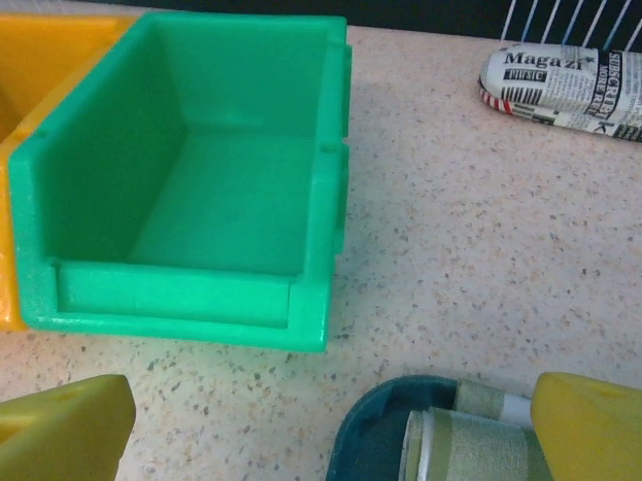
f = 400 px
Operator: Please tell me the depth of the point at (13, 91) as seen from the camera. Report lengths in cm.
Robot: 27.4cm
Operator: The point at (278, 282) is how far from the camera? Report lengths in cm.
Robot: 15.2cm
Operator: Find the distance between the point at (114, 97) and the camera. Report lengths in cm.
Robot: 19.6cm
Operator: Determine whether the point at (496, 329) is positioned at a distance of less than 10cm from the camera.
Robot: no
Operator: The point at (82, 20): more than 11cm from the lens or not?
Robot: yes
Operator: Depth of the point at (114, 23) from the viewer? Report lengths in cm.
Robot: 23.6cm
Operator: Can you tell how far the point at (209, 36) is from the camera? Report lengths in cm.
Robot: 23.9cm
